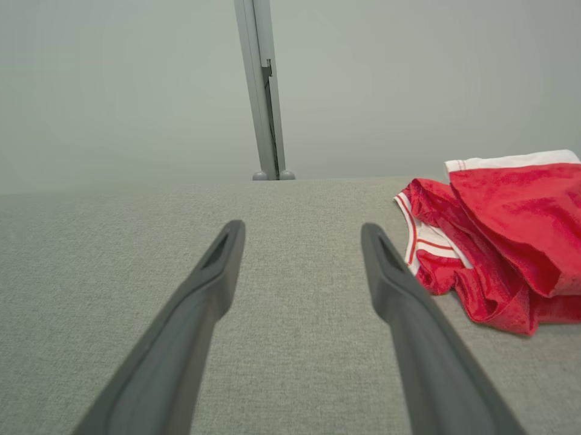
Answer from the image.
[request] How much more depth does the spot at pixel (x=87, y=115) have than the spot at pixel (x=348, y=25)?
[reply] 6.6 inches.
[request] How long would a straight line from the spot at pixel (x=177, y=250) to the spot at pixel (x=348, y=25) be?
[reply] 21.0 inches.
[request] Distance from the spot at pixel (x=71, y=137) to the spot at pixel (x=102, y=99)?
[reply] 6.1 inches.
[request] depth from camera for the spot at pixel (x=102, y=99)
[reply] 27.9 inches.
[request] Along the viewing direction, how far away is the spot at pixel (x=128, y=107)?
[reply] 28.0 inches.
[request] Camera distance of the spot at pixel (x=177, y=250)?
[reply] 12.7 inches.
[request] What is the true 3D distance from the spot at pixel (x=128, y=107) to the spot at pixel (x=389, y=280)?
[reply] 31.6 inches.
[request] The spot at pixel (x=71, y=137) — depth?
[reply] 30.4 inches.
